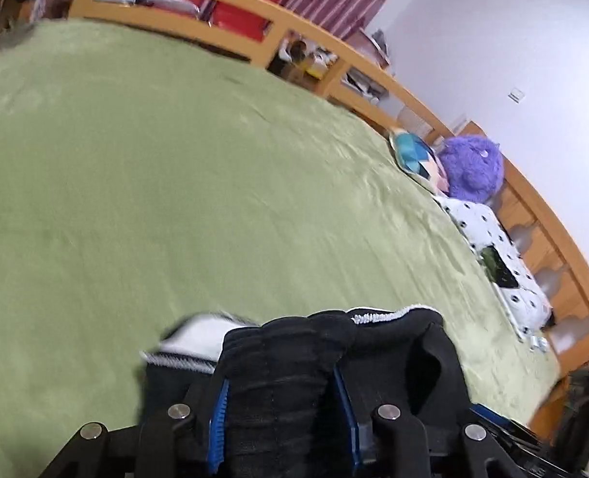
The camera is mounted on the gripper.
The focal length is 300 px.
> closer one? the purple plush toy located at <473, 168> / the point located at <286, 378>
the point located at <286, 378>
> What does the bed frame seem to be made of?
Light-colored wood.
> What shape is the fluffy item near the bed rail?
It is a rounded, lumpy shape.
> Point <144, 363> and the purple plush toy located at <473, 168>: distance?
145.1 centimetres
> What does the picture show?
A robot's gripper is at a bunched-up piece of dark fabric on a bed with a pale green sheet, with a fluffy purple item and other things by the bed's edge.
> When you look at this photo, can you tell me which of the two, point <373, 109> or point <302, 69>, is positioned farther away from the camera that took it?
point <302, 69>
